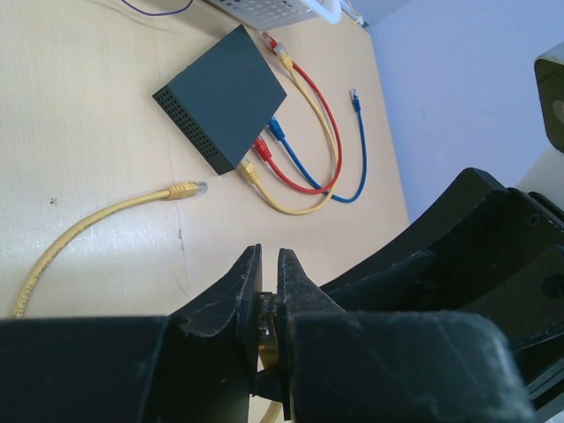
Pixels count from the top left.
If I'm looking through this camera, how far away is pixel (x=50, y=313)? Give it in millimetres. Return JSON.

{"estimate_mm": 223}

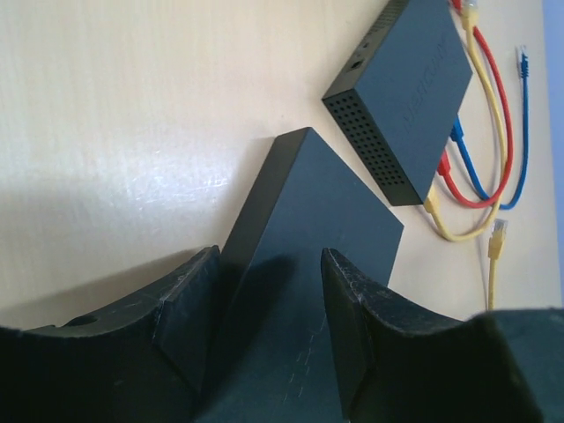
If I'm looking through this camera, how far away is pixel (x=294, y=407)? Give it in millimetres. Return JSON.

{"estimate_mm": 147}

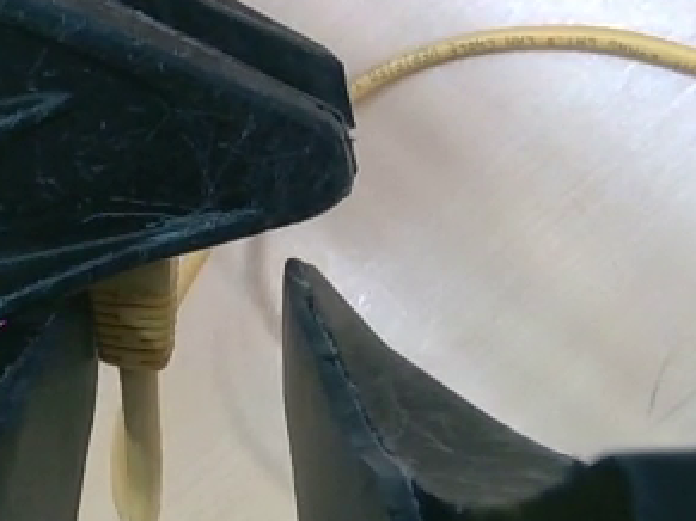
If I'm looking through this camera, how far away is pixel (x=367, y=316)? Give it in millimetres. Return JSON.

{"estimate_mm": 301}

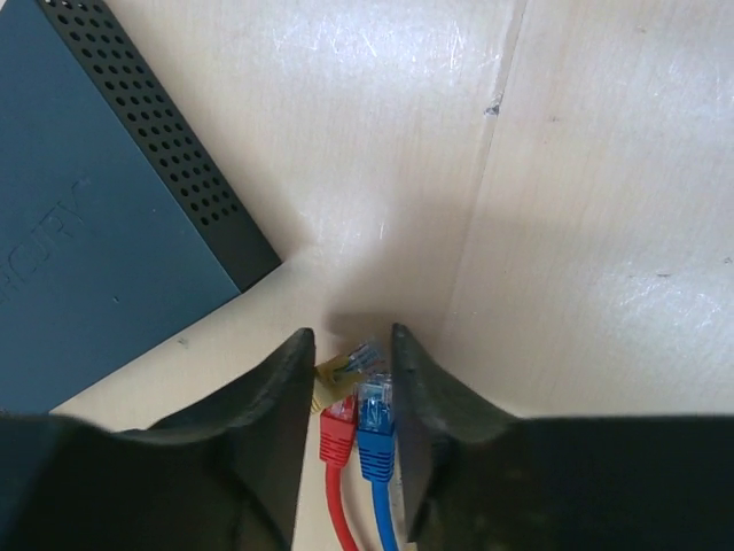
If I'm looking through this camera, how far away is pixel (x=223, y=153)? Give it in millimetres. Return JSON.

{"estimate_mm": 143}

